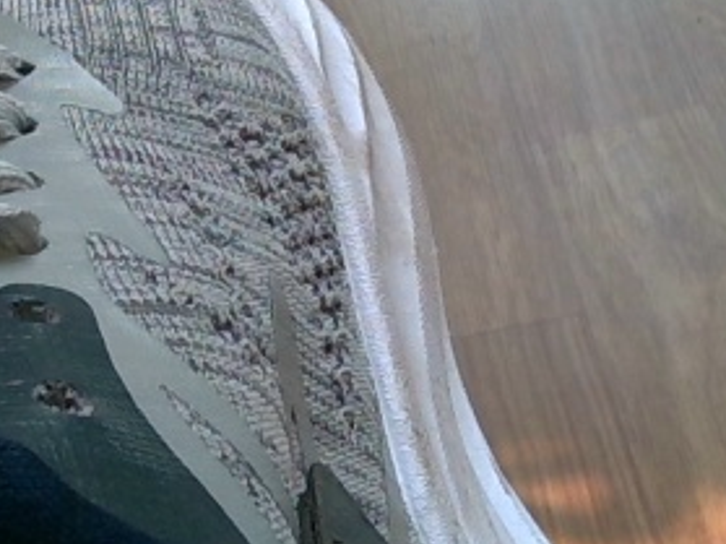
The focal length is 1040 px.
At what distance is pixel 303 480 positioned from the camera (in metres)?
0.102

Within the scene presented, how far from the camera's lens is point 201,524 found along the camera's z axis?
0.262ft

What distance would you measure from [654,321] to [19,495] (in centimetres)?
59.9

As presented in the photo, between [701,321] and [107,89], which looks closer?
[107,89]

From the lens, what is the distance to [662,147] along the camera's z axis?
70.1 centimetres

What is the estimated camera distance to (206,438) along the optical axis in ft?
0.290

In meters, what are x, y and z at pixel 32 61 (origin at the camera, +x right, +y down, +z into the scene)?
(-0.046, -0.029, 0.139)

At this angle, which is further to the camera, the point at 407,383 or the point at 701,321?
the point at 701,321

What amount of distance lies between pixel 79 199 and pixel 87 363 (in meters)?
0.031

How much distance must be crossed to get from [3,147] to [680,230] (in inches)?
23.50

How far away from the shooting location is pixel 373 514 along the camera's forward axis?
122 millimetres

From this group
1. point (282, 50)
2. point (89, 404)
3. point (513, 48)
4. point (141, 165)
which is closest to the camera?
point (89, 404)

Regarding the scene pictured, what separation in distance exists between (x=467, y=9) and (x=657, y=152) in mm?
187

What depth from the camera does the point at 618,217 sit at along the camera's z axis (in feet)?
2.219

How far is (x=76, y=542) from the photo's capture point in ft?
0.216

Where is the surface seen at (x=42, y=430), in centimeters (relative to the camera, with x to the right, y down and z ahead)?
(-2.4, 1.2, 7.7)

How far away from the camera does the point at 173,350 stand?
0.325 ft

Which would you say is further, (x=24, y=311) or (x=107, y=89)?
(x=107, y=89)

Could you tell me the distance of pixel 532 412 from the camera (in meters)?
0.614

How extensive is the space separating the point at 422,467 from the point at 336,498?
5.1 centimetres

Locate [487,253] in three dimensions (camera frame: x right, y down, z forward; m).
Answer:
(0.077, -0.012, 0.676)

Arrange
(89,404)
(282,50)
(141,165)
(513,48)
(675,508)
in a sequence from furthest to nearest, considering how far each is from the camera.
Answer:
1. (513,48)
2. (675,508)
3. (282,50)
4. (141,165)
5. (89,404)

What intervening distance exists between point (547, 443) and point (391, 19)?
1.164 ft
